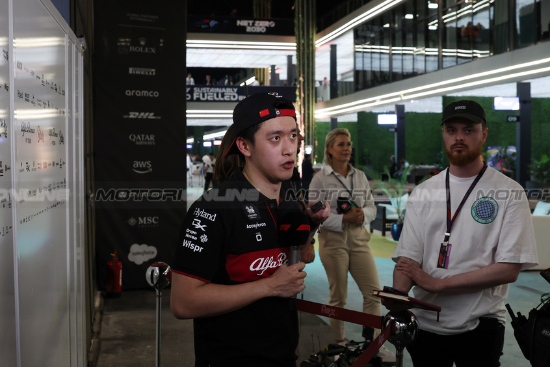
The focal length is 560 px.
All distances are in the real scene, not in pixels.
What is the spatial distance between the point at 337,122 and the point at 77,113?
29.1 metres

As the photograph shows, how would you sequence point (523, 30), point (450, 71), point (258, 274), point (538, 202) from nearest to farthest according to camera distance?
point (258, 274), point (538, 202), point (523, 30), point (450, 71)

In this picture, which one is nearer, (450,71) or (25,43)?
(25,43)

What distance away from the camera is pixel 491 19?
16992 millimetres

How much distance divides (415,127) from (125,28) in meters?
22.0

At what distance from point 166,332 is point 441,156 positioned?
21.6 metres

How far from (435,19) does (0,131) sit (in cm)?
2071

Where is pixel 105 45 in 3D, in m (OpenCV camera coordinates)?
(-1.86, -1.51, 6.23)

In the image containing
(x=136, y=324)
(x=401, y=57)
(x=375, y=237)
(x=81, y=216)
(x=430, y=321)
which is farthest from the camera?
(x=401, y=57)

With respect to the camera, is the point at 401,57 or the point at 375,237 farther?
the point at 401,57

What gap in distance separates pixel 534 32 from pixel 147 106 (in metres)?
11.9

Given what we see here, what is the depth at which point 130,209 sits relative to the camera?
6.42 metres

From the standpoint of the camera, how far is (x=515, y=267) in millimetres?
2211

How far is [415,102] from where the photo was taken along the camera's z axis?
24.3 m

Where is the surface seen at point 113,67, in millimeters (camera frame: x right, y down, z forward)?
(-1795, -1281, 6292)

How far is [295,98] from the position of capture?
57.5ft

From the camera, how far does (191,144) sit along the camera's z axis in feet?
199

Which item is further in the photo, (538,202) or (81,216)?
(538,202)

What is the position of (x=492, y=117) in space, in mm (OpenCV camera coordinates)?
(8657, -2623, 22583)

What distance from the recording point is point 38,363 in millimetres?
1910

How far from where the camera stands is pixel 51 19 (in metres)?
2.30

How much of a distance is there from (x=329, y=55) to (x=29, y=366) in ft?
101

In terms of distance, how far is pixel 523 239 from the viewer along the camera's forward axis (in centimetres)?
222
